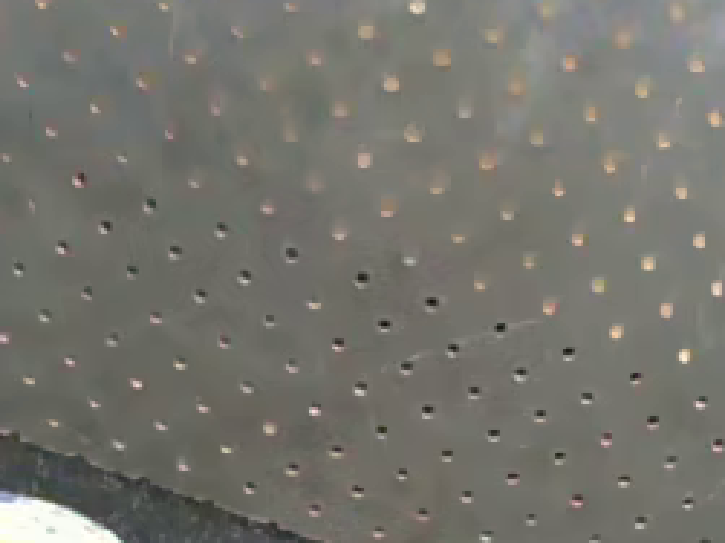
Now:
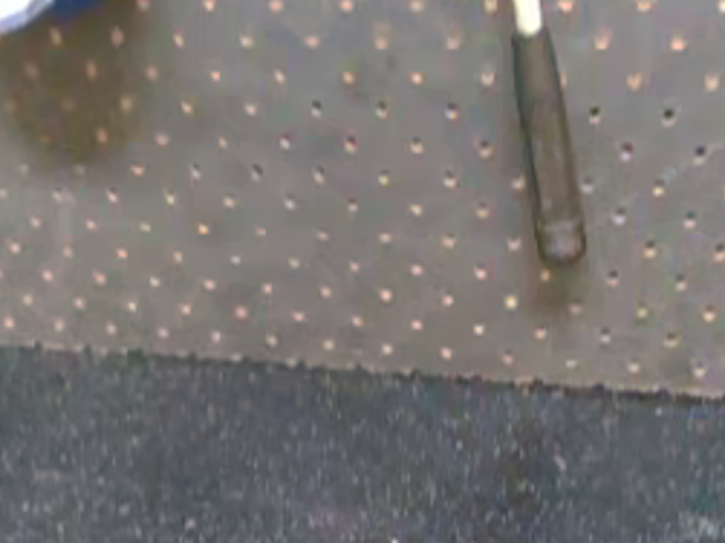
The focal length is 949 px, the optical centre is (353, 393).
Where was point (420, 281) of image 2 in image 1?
[178, 378]
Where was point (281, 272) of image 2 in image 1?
[25, 323]
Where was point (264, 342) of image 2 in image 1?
out of view
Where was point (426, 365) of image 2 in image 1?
[157, 475]
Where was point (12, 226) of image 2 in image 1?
out of view
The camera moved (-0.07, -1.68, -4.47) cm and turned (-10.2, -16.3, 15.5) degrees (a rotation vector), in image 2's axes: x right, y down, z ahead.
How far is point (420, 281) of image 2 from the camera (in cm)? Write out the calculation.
Same point in image 1: (178, 378)
Lens distortion: small
With the camera's turn undone = (178, 378) rotated by (10.2, 16.3, -15.5) degrees = (426, 220)
Disparity in y = 220 - 281 = -61 px
Pixels from centre = 220 - 393 = -173 px
Depth = (focal length × move down - pixels from centre × move ahead) / disparity = (949 × (-1.68) - (-173) × (-4.47)) / (-61) = (-1594.32 - 773.31) / (-61) = -2367.63 / (-61) = 38.8 cm
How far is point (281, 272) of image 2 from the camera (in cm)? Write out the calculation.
Same point in image 1: (25, 323)
Lens distortion: small
With the camera's turn undone = (25, 323) rotated by (10.2, 16.3, -15.5) degrees = (272, 212)
Disparity in y = 212 - 272 = -60 px
Pixels from centre = 212 - 393 = -181 px
Depth = (focal length × move down - pixels from centre × move ahead) / disparity = (949 × (-1.68) - (-181) × (-4.47)) / (-60) = (-1594.32 - 809.07) / (-60) = -2403.39 / (-60) = 40.1 cm
